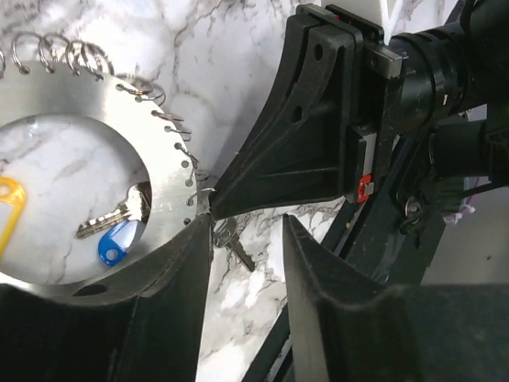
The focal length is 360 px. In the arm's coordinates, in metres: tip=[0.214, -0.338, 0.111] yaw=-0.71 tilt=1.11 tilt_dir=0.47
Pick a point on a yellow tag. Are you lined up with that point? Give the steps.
Yellow tag: pixel (1, 189)
Where the gripper would land if lowered straight down: (164, 221)
Error right in the image ~ -0.082 m
Error up in the image ~ 0.015 m
Image right, in the arm's axes = (cos(yaw), sin(yaw)) = (cos(-0.71), sin(-0.71)) = (0.758, -0.652)
Image up, in the arm's axes = (-sin(yaw), cos(yaw)) = (0.652, 0.758)
Move = error right * image right + error up * image up = -0.082 * (0.758, -0.652) + 0.015 * (0.652, 0.758) = (-0.052, 0.065) m
New position = tip + move = (0.214, -0.338) + (-0.052, 0.065) = (0.162, -0.273) m
Distance to move = sqrt((-0.052)**2 + 0.065**2) = 0.083 m
Lined up (within 0.02 m)? 0.083 >= 0.02, so no
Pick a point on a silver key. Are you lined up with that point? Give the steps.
Silver key: pixel (136, 207)
Where the gripper would land if lowered straight down: (164, 221)
Error right in the image ~ -0.014 m
Error up in the image ~ 0.007 m
Image right, in the arm's axes = (cos(yaw), sin(yaw)) = (cos(-0.71), sin(-0.71)) = (0.758, -0.652)
Image up, in the arm's axes = (-sin(yaw), cos(yaw)) = (0.652, 0.758)
Move = error right * image right + error up * image up = -0.014 * (0.758, -0.652) + 0.007 * (0.652, 0.758) = (-0.006, 0.014) m
New position = tip + move = (0.214, -0.338) + (-0.006, 0.014) = (0.208, -0.324) m
Distance to move = sqrt((-0.006)**2 + 0.014**2) = 0.015 m
Lined up (within 0.02 m)? 0.015 < 0.02, so yes
